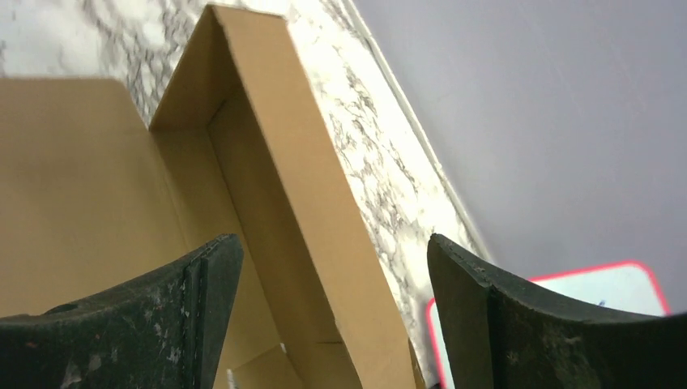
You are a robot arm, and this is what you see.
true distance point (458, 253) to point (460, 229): 55.7 centimetres
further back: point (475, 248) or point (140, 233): Point (475, 248)
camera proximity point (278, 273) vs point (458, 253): Point (458, 253)
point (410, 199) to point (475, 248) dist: 17.9 centimetres
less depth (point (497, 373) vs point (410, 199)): Point (497, 373)
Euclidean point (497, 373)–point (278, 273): 29.8 centimetres
